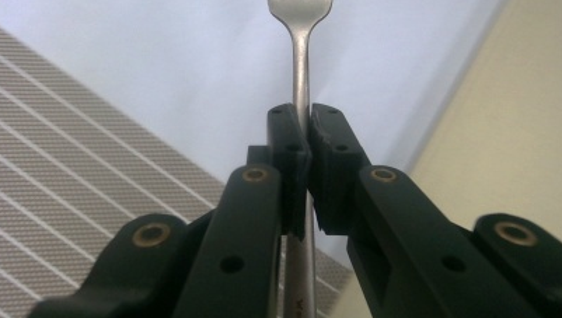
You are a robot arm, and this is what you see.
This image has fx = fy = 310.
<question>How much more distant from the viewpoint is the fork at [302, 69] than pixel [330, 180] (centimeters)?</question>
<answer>3.7 cm</answer>
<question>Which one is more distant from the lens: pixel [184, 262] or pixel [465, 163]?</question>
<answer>Pixel [465, 163]</answer>
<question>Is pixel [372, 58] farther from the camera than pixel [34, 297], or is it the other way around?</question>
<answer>Pixel [372, 58]</answer>
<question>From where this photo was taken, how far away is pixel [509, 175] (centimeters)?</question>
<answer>16.8 cm</answer>
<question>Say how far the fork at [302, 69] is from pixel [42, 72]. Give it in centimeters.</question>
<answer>13.5 cm</answer>
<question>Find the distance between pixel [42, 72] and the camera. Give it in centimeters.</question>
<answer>15.6 cm</answer>
